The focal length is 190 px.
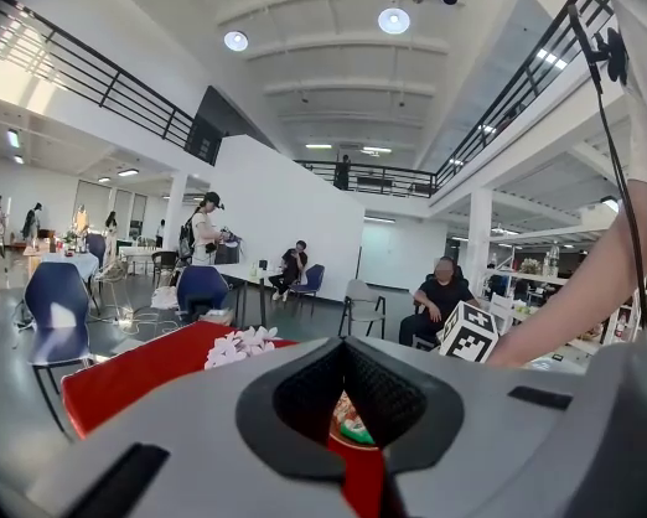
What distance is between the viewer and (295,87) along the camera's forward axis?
14.630ft

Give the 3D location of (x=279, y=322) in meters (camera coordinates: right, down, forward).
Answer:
(-0.624, 0.902, 2.574)

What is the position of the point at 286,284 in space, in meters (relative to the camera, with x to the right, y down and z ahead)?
(-0.635, 0.443, 3.238)

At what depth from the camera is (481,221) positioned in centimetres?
219.9

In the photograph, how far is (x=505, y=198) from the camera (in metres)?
2.417

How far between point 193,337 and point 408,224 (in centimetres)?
562.8

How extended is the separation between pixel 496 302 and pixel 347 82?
21.001 ft

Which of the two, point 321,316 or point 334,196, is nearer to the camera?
point 321,316

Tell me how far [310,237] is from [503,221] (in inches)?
205.91

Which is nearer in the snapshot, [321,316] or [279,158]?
[321,316]

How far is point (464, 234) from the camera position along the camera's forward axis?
474.8cm

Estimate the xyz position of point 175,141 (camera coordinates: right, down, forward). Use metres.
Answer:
(-3.320, -2.517, 3.147)

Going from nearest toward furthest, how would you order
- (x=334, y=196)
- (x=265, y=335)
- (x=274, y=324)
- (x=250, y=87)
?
(x=265, y=335) < (x=274, y=324) < (x=334, y=196) < (x=250, y=87)

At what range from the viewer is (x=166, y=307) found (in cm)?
133.2

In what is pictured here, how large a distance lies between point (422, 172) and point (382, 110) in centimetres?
275.7

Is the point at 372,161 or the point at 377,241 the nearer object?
the point at 377,241

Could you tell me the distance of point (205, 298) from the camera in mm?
1425

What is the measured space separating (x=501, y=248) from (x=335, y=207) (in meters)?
5.770

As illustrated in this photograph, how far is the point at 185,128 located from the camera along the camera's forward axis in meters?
3.208

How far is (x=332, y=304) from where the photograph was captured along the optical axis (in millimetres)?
3781

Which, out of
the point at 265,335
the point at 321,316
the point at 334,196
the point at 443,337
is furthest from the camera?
the point at 334,196

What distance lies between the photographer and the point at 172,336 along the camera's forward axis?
58.4 cm

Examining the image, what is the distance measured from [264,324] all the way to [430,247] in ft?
16.244
